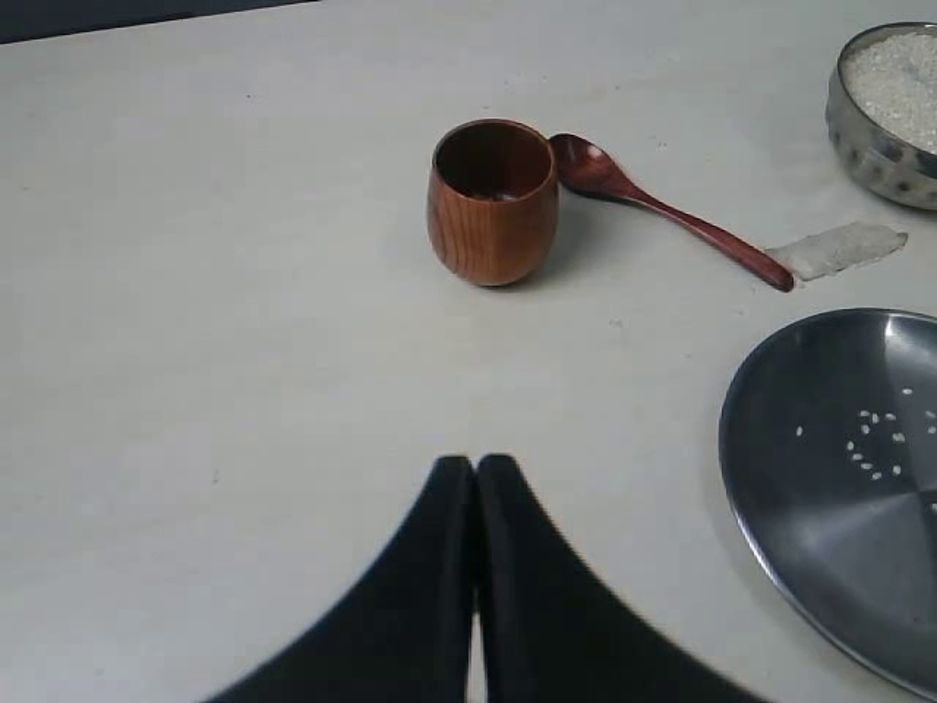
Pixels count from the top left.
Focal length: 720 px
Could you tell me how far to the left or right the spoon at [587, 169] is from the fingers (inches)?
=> 3.1 inches to the right, roughly.
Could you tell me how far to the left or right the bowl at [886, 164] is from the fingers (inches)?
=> 10.1 inches to the right, roughly.
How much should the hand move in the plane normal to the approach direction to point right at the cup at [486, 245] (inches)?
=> Move the gripper 0.4 inches to the right and 1.0 inches down.
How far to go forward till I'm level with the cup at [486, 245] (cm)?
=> Roughly 27.2 centimetres ahead of the tips.
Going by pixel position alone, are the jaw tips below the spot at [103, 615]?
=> No.
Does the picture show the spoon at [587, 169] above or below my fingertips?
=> In the picture, the spoon at [587, 169] is above the fingertips.
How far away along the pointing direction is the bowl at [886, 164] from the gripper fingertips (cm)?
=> 35.0 centimetres more.
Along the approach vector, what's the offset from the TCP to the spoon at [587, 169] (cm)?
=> Still 37.8 centimetres.
